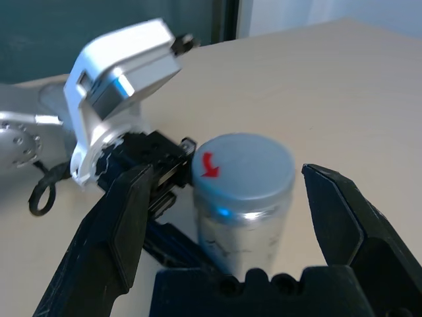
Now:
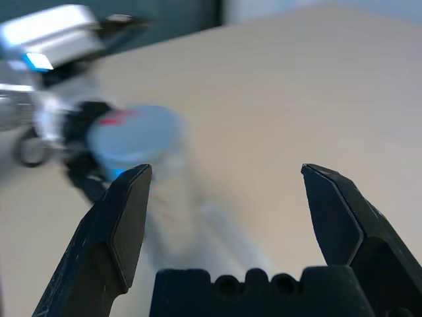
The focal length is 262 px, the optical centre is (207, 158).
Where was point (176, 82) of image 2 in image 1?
[189, 98]
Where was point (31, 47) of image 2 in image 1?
moved
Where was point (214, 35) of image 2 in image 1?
[228, 47]
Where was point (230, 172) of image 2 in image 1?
hidden
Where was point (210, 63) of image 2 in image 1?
[226, 78]
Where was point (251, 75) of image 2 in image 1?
[272, 93]
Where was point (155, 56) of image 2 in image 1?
hidden
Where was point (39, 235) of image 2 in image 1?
[22, 292]
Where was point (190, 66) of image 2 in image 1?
[204, 80]
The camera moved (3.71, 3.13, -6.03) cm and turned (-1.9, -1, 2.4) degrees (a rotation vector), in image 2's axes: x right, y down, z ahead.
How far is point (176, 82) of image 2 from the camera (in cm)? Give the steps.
Match in image 1: (189, 98)
Lens distortion: small
Corrected for the turn = (189, 98) rotated by (1.9, 1, -2.4) degrees = (191, 90)
Parallax in x = 191 - 176 = 15 px
Pixels from centre = 191 - 207 = -16 px
Depth = (focal length × move right - pixels from centre × move ahead) / parallax = (262 × 3.71 - (-16) × (-6.03)) / 15 = (972.02 - 96.48) / 15 = 875.54 / 15 = 58.4 cm
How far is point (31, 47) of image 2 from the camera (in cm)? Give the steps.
Match in image 1: it moved, so can't triangulate
Estimated depth ≈ 18.0 cm
